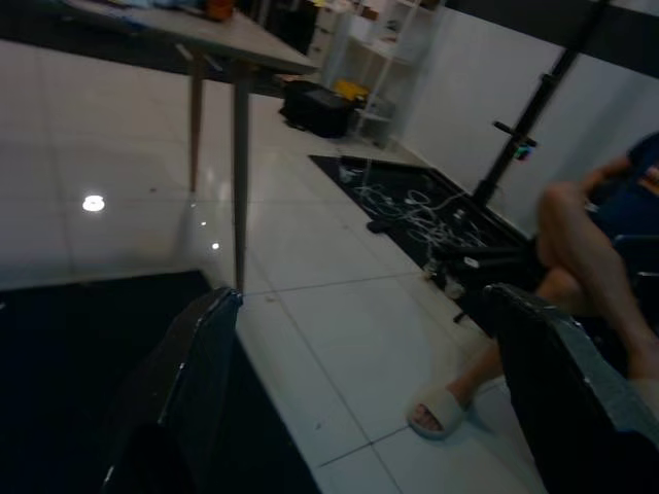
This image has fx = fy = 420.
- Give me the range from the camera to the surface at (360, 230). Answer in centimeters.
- It's roughly 183.4 cm from the lens.
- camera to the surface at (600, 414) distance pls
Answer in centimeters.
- That's 6.7 cm.
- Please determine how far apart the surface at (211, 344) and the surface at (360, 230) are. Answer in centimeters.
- It comes to 175.6 cm.
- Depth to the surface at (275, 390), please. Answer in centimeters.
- It's roughly 101.6 cm from the lens.
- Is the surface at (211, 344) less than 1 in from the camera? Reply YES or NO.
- NO
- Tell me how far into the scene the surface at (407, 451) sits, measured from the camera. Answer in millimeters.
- Somewhere near 1004 mm.
